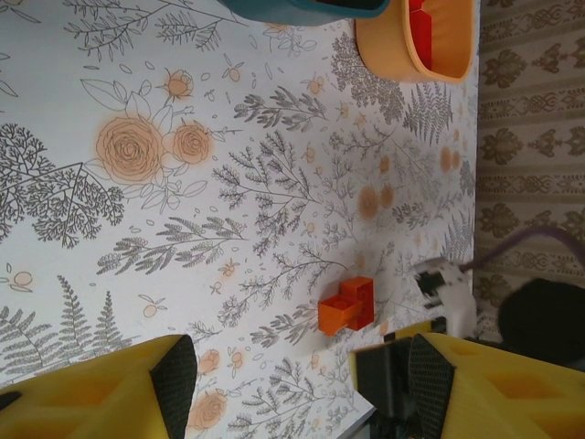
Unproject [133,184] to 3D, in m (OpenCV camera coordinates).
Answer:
(-0.100, -0.022, 0.219)

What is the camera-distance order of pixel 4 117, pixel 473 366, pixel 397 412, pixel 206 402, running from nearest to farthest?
pixel 473 366, pixel 4 117, pixel 206 402, pixel 397 412

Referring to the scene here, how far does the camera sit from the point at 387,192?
1.404 ft

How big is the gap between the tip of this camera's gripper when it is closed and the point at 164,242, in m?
0.169

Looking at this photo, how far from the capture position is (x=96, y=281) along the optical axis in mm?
208

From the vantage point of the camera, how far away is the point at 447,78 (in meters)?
0.374

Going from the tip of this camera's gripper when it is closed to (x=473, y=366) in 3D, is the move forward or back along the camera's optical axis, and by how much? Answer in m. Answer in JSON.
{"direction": "back", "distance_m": 0.024}

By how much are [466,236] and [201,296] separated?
0.523m

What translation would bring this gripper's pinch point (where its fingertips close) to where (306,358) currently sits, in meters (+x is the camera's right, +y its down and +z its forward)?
(0.009, 0.099, 0.251)

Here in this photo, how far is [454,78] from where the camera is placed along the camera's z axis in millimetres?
402

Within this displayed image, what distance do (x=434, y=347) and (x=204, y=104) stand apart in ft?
0.737

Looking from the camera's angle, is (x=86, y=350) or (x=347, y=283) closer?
(x=86, y=350)

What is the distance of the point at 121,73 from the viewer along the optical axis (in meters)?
0.210

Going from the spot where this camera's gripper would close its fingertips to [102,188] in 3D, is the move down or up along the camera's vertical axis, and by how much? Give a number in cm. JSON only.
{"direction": "up", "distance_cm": 5.3}

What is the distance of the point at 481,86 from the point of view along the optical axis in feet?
2.234

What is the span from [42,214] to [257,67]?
0.182m

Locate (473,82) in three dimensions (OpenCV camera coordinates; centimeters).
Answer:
(30.5, -23.5, 60.4)

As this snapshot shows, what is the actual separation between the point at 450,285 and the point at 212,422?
22.3 centimetres

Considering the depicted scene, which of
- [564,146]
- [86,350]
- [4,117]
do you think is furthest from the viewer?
[564,146]

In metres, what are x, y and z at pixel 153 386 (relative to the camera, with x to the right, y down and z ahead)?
(-0.028, 0.033, 0.069)

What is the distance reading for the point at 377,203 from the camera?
415mm

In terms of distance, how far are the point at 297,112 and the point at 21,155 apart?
20.5 centimetres

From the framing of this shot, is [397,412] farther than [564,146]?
No

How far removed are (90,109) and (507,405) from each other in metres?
0.227

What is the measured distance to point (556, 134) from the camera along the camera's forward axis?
603 millimetres

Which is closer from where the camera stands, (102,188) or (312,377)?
(102,188)

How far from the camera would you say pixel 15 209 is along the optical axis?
17.9 cm
